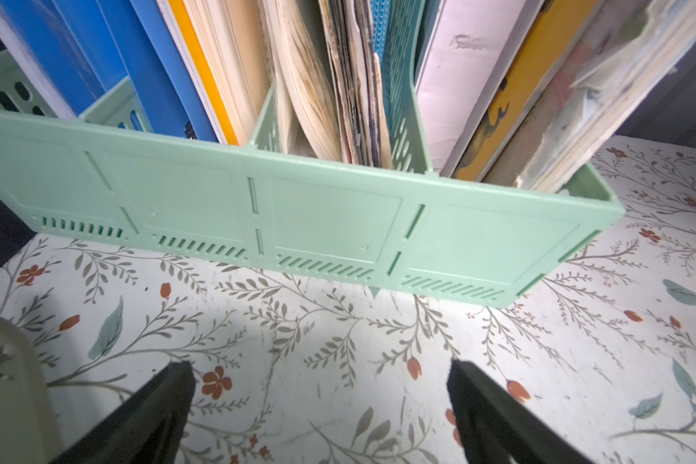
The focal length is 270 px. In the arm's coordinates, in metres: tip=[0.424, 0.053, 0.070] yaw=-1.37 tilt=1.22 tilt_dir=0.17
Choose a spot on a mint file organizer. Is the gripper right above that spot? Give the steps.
Mint file organizer: at (308, 218)
Where the gripper would land: (308, 412)
Gap right in the picture: about -0.004 m
Gap up in the picture: about 0.073 m
Picture right, in the arm's axes = (cos(yaw), sin(yaw)) = (cos(-1.37), sin(-1.37)) = (0.199, -0.980)
Picture up, in the arm's axes = (-sin(yaw), cos(yaw)) = (0.980, 0.199)
Move = gap right * picture right + gap up * picture up = -0.004 * (0.199, -0.980) + 0.073 * (0.980, 0.199) = (0.071, 0.018) m
New position = tip + move = (0.424, 0.053) + (0.071, 0.018) = (0.495, 0.071) m
Length of the move = sqrt(0.071^2 + 0.018^2) = 0.073 m
Lined up (within 0.02 m)? 0.073 >= 0.02, so no
